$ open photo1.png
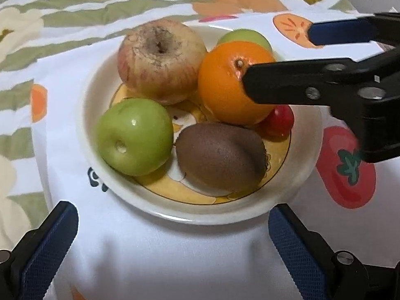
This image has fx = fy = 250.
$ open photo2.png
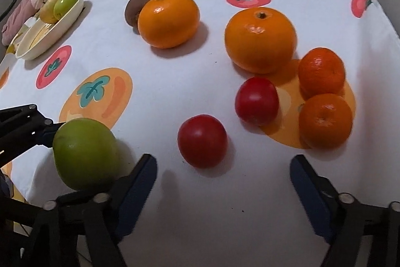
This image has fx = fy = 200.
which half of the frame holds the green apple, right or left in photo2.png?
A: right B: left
B
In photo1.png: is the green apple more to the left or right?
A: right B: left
B
